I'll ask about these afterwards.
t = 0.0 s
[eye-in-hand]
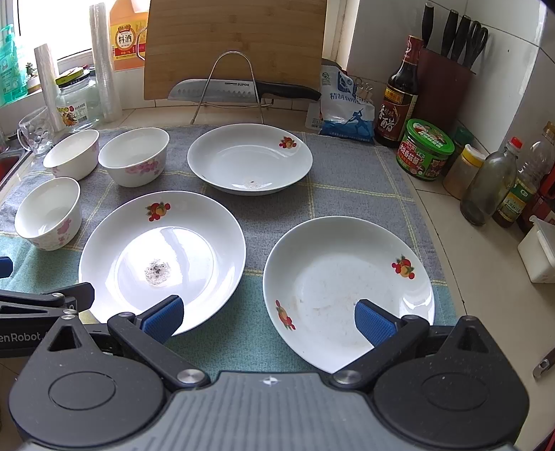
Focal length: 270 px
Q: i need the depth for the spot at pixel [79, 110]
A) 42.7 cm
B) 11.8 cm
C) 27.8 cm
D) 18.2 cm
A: A) 42.7 cm
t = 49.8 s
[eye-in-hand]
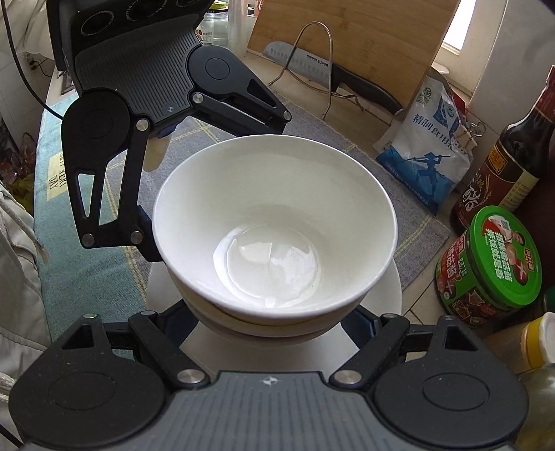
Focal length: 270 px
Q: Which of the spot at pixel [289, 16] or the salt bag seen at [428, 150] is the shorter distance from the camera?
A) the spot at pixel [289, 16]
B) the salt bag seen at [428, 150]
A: B) the salt bag seen at [428, 150]
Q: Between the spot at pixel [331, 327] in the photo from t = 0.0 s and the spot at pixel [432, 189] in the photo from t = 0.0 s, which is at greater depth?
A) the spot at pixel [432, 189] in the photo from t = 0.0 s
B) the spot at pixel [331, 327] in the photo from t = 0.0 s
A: A) the spot at pixel [432, 189] in the photo from t = 0.0 s
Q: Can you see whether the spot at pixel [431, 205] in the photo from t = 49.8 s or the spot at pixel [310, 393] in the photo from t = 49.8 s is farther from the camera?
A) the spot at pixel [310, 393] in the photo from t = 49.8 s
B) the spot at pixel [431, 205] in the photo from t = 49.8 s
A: B) the spot at pixel [431, 205] in the photo from t = 49.8 s
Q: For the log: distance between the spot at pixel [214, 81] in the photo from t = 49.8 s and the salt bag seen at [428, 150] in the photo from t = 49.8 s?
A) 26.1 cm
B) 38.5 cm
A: A) 26.1 cm
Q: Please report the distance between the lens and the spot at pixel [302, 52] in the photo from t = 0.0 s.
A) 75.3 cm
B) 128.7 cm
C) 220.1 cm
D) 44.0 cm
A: D) 44.0 cm
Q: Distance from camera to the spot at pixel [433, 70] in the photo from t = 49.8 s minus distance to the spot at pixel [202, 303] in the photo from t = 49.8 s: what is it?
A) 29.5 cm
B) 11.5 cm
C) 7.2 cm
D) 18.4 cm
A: D) 18.4 cm
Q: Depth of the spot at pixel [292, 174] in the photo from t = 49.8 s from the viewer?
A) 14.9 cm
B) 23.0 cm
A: A) 14.9 cm
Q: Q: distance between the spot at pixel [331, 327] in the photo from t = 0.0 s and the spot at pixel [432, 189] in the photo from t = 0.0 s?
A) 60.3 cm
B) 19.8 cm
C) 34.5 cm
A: C) 34.5 cm
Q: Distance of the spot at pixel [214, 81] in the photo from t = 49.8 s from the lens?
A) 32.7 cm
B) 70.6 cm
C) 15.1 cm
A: C) 15.1 cm
